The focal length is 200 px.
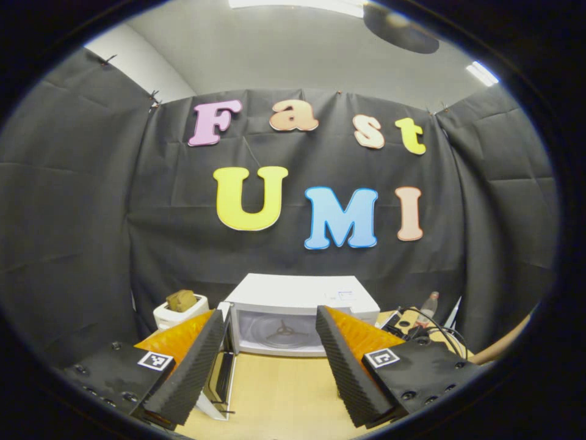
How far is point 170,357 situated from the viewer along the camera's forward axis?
5.6 cm

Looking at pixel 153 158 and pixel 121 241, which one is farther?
pixel 153 158

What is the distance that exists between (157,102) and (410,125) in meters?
1.703

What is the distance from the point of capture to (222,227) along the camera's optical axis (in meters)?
0.841

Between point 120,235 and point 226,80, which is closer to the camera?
point 120,235

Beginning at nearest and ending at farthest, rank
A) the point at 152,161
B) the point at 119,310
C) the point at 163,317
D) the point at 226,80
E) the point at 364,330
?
1. the point at 364,330
2. the point at 163,317
3. the point at 119,310
4. the point at 152,161
5. the point at 226,80

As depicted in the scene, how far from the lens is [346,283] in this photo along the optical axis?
2.051ft

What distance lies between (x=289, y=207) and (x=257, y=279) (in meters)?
0.393

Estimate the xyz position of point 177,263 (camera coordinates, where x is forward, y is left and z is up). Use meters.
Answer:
(0.796, 0.546, -0.235)

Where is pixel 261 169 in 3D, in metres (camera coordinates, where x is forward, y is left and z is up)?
(0.884, 0.144, 0.271)

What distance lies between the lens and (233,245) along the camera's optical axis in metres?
0.845

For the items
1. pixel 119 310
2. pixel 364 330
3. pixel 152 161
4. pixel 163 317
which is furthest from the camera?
pixel 152 161

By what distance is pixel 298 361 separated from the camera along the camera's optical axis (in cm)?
49.0

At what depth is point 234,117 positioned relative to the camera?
901mm

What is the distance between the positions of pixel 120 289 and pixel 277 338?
803 millimetres

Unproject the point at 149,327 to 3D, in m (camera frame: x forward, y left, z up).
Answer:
(0.740, 0.819, -0.726)

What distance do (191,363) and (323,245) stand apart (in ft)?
2.817

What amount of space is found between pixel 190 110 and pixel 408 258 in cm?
154.4

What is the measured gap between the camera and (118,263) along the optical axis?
0.639 m

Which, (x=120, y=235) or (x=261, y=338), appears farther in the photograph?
(x=120, y=235)

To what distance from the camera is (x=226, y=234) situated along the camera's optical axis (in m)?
0.843

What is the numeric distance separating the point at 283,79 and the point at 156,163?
1788 mm

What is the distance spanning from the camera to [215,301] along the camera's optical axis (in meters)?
0.804
